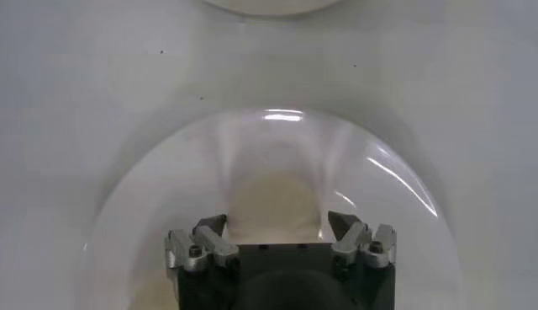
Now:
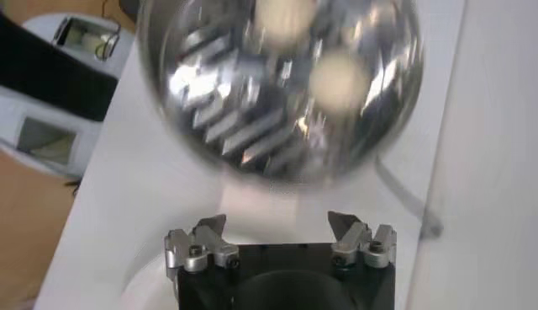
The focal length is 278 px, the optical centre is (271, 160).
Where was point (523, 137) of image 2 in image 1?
out of view
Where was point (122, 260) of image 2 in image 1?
[83, 196]
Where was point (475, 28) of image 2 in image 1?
out of view
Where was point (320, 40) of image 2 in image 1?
out of view
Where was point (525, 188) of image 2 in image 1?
out of view
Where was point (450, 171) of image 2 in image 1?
out of view
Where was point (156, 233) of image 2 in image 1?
[131, 139]
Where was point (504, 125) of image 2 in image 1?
out of view
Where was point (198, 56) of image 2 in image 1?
out of view
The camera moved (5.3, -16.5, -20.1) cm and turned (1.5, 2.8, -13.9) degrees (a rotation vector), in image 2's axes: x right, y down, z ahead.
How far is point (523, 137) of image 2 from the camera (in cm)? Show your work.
Match in image 1: out of view, so can't triangulate
Depth by eye ≈ 55.9 cm
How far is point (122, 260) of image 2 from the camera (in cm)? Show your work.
Match in image 1: (83, 196)
Lens distortion: small
Without the rotation = (83, 196) rotated by (-1.5, -2.8, 13.9) degrees = (58, 155)
Parallax in y = 155 − 260 = -105 px
Pixels from centre = 155 − 160 = -5 px
Depth = (focal length × move down − pixels from centre × move ahead) / parallax = (278 × (-16.5) − (-5) × (-20.1)) / (-105) = (-4587 − 100.5) / (-105) = -4687.5 / (-105) = 44.6 cm
